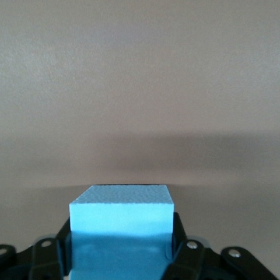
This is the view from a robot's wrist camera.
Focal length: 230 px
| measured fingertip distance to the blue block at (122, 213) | 39 millimeters |
